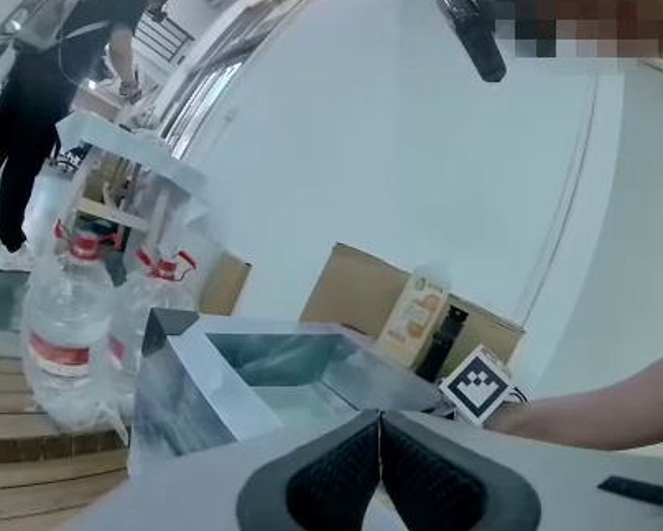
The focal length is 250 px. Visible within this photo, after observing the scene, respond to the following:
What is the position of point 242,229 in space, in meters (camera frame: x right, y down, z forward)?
(-0.417, -0.172, 1.160)

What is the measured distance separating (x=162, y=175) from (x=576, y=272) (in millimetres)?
1455

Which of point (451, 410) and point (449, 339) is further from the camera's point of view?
point (449, 339)

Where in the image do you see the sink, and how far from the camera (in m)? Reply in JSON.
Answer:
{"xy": [264, 374], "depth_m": 0.399}

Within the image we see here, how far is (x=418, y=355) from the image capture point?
0.490m

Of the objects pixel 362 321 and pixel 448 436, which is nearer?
pixel 448 436

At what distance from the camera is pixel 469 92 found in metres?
0.716

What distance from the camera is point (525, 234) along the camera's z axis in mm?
525

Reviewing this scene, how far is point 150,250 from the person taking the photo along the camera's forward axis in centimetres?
108.6

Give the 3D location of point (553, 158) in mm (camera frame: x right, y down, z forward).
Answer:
(624, -335, 519)

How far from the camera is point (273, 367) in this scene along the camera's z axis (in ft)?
1.350

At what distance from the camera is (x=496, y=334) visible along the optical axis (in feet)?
1.591

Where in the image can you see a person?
(48,101)

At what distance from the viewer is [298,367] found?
1.539ft

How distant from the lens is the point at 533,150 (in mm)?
556

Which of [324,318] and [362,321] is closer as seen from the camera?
[362,321]

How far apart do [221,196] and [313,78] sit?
82.6 cm

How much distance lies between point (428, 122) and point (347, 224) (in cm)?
46.7

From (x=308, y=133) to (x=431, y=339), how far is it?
1.036 meters
